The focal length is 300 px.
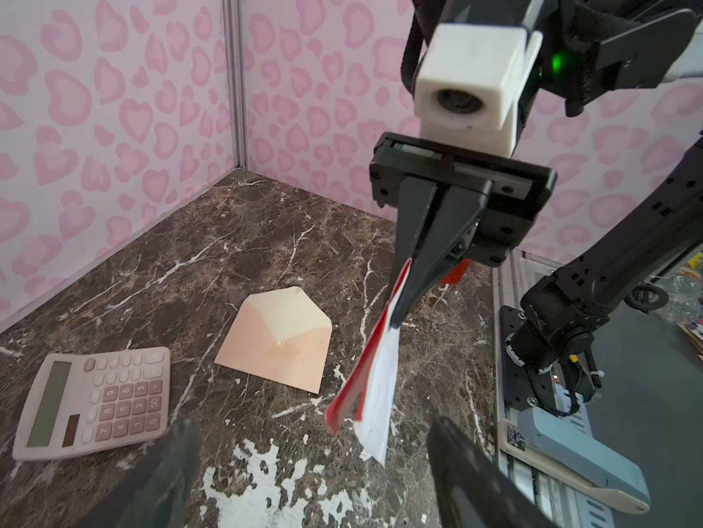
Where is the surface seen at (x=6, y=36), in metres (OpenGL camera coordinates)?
(-0.440, 0.272, -0.318)

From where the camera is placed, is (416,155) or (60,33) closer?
(416,155)

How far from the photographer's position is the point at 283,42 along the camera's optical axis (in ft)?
2.20

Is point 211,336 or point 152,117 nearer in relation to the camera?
point 211,336

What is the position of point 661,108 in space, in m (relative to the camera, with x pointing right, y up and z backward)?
(0.522, 0.247, -0.582)

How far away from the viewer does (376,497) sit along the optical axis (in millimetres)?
355

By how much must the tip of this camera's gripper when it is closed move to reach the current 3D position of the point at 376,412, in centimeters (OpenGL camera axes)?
(2.8, -3.4, -9.0)

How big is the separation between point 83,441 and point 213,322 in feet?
0.68

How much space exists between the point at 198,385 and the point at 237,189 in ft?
1.63

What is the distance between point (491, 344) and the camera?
55.8 centimetres

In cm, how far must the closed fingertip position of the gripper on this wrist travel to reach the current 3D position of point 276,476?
31.9

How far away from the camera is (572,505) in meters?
0.40

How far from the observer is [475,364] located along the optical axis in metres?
0.52

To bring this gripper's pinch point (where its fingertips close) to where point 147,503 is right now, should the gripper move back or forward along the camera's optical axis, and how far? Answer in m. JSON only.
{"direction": "back", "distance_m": 0.032}

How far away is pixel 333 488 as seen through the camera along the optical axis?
349mm

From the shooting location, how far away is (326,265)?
611mm

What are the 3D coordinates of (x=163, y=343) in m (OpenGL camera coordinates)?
(-0.289, -0.114, -0.417)

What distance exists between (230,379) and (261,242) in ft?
0.96

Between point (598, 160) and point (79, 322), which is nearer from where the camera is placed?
point (79, 322)

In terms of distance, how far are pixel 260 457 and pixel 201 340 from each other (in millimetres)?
186

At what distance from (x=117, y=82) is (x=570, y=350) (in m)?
0.81

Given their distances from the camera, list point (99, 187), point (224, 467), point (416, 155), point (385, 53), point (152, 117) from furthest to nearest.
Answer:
point (385, 53), point (152, 117), point (99, 187), point (224, 467), point (416, 155)

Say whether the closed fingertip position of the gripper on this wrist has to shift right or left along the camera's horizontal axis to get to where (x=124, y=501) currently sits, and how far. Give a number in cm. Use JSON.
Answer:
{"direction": "left", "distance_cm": 3.4}

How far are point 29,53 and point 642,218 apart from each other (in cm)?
79.6

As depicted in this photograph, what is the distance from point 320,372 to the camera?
1.454ft

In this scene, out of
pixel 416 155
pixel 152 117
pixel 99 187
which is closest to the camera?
pixel 416 155

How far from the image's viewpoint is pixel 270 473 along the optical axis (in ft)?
1.12
